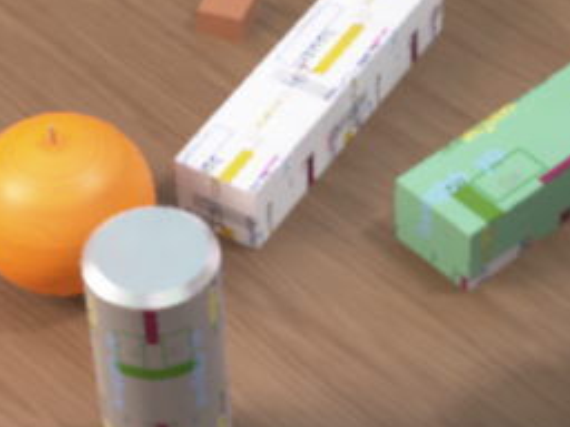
How much is the distance from the box at (x=539, y=156) to the surface at (x=72, y=192) (centimeters)? Format: JSON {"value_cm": 21.8}
Report the depth value at the box at (x=539, y=156). Measure in centimeters. Format: JSON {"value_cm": 97.3}
From this vantage point, how far off is the surface at (x=72, y=192) (centimeters)? Format: JSON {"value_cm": 92.0}
